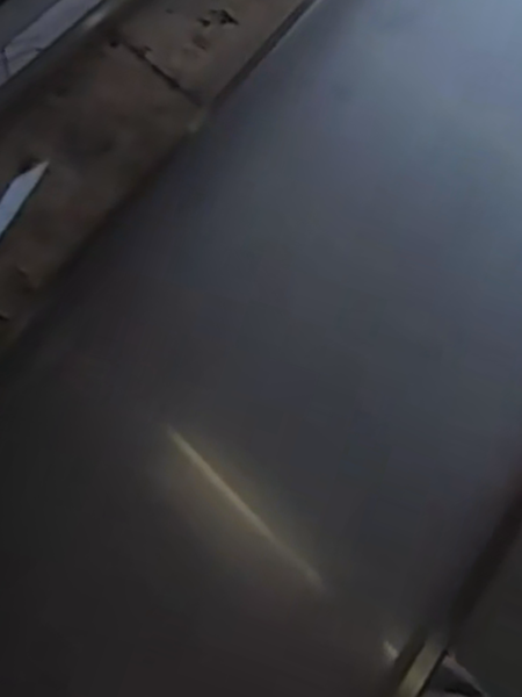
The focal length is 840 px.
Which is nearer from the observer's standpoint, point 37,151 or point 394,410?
point 394,410

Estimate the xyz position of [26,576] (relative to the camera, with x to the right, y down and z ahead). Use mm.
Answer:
(-186, 175, 743)

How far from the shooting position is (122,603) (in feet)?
2.464

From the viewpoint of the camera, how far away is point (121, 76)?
30.62 inches

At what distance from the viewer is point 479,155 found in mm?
724

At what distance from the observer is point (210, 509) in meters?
0.746

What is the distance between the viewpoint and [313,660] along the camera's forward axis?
71.4 centimetres

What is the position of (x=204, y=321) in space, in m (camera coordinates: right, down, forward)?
(-0.047, -0.026, 0.735)

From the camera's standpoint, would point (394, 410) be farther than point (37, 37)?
No

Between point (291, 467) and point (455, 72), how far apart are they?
0.382m

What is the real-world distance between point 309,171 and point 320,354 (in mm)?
160

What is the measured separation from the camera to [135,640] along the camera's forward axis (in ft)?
2.456

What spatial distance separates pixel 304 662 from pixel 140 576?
0.148 meters

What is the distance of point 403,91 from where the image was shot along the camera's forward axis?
74.7cm

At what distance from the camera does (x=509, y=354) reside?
0.667 metres

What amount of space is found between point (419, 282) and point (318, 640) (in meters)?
0.288

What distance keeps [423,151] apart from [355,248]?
0.365 feet

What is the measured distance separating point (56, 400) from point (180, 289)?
13.3 centimetres

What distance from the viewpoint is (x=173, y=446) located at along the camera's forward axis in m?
0.747

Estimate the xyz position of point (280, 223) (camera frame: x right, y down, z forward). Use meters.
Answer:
(0.017, -0.109, 0.727)
